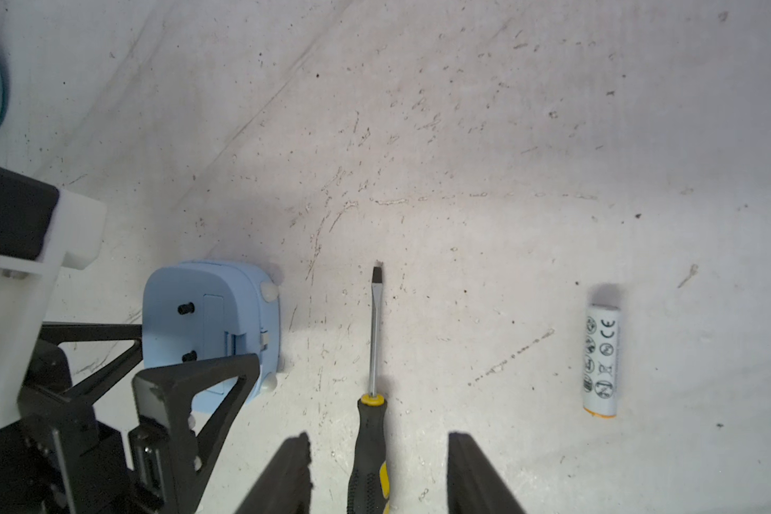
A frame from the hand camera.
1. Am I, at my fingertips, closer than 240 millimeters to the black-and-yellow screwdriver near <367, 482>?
yep
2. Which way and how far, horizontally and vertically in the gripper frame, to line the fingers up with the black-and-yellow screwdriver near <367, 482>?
4 millimeters left and 114 millimeters down
